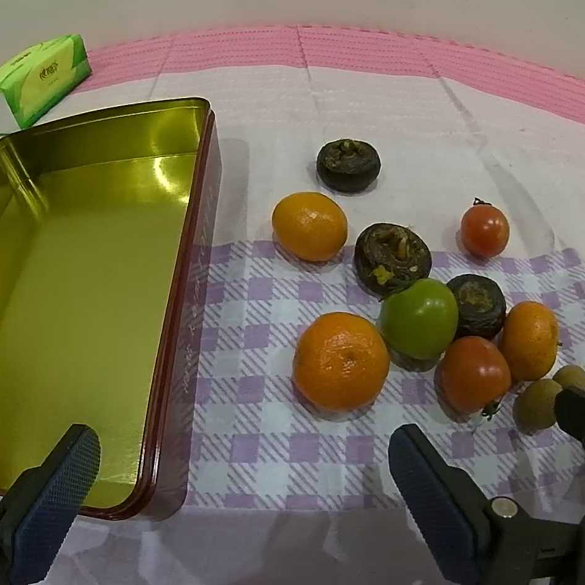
Were the two exactly the same model, which would appear bigger in this gripper's view, the green tissue pack or the red tomato located at 483,223? the red tomato
If the green tissue pack is nudged a bit to the left in the camera view, does the horizontal gap between it and the red tomato located at 483,223 shrink? no
Splitting the image down the middle and listing items per half, on which half's list, left or right, does the red tomato located at 483,223 not appear? left
If a laser dot intended for the big orange located at 341,355 fell on the green tissue pack, would the dot be off to the left or right of where it should be? left
Is it a mistake to think the red tomato located at 483,223 is larger in real life than the green tissue pack? yes
Which one is the better candidate to cover up the other by being placed over it, the red tomato located at 483,223 or the green tissue pack? the green tissue pack
